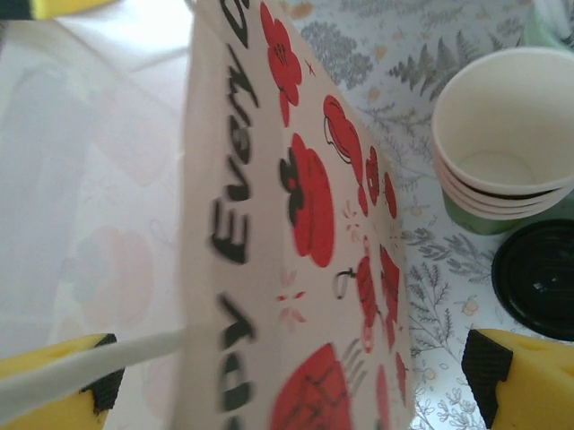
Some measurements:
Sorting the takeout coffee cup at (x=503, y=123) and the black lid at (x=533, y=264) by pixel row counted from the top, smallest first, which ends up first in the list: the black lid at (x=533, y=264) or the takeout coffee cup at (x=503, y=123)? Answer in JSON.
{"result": "the takeout coffee cup"}
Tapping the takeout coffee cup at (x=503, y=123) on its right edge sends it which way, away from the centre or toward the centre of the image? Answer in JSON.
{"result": "toward the centre"}
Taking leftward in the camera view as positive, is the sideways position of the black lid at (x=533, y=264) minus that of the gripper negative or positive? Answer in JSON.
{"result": "negative"}
